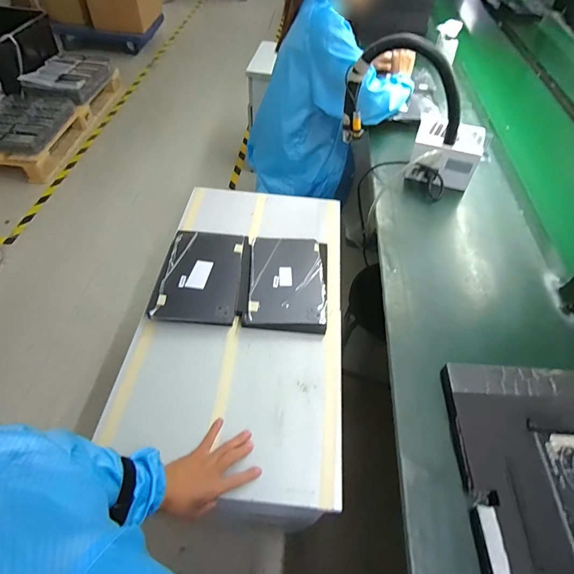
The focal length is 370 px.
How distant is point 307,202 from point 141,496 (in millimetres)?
822

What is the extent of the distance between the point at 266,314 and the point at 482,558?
515mm

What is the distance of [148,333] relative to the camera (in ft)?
2.455

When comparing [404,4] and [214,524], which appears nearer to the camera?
[214,524]

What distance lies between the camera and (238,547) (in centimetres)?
100.7

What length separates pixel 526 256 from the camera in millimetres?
788

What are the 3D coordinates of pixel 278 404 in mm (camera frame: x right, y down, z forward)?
(-16, 224, 697)

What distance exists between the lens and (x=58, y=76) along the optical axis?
2.099 meters

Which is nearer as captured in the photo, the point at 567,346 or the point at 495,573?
the point at 495,573

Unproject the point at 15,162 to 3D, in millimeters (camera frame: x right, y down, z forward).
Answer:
(-1317, -605, 1782)

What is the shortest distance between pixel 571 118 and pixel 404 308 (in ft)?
3.345

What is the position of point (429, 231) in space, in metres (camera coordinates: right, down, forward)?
(0.339, -0.132, 0.872)

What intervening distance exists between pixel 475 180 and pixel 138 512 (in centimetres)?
99.5

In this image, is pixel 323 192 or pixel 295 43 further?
pixel 323 192

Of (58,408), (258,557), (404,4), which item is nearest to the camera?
(258,557)

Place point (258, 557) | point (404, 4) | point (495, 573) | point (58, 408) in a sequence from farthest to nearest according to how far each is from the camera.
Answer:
1. point (404, 4)
2. point (58, 408)
3. point (258, 557)
4. point (495, 573)

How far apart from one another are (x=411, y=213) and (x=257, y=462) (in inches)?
25.80

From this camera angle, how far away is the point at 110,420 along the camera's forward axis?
65.4 centimetres

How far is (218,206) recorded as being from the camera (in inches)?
40.12

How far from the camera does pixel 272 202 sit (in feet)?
3.491

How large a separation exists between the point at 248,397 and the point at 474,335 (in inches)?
17.22

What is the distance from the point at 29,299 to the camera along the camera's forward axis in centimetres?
141.8

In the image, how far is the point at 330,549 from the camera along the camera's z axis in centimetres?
103.0
